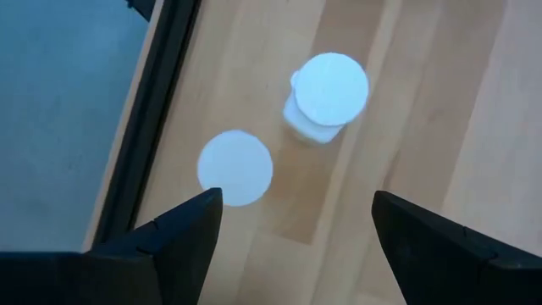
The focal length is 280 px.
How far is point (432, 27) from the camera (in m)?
0.222
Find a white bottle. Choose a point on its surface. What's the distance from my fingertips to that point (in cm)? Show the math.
Where the fingertips would meet: at (298, 202), depth ≈ 11.0 cm
White bottle: at (326, 101), depth ≈ 14.3 cm
Forward = object depth - fingertip depth = 14.3 - 11.0 = 3.3 cm
Right of the fingertips ≈ 1.7 cm
Down from the fingertips ≈ -4.7 cm
Distance = sqrt(forward^2 + right^2 + down^2) = sqrt(3.3^2 + 1.7^2 + (-4.7)^2) = 6.0 cm
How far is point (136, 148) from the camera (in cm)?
21.2
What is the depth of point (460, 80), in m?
0.222
